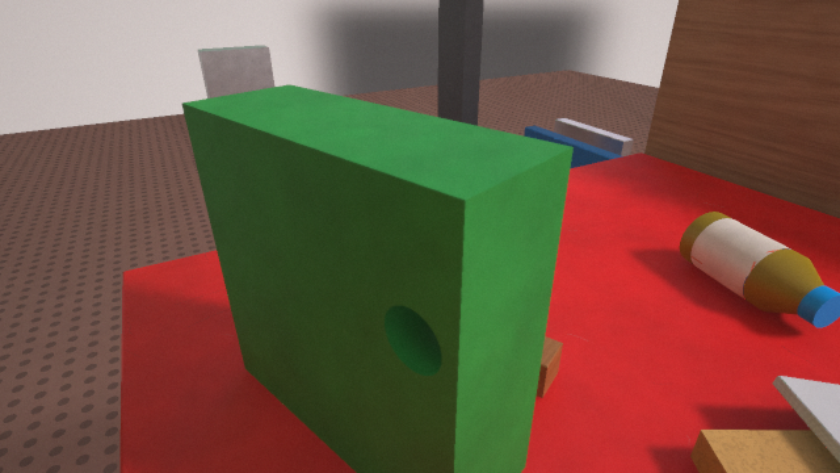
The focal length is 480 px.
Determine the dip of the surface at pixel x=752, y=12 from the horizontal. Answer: about 90°
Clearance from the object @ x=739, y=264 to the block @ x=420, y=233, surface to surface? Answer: about 25.4 centimeters
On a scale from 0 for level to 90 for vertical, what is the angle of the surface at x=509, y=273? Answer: about 90°
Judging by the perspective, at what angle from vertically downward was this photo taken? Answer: about 62°
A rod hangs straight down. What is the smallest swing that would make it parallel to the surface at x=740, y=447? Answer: about 90°
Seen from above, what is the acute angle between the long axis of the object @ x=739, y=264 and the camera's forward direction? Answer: about 15°
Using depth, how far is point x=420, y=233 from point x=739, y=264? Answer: about 36.2 centimeters
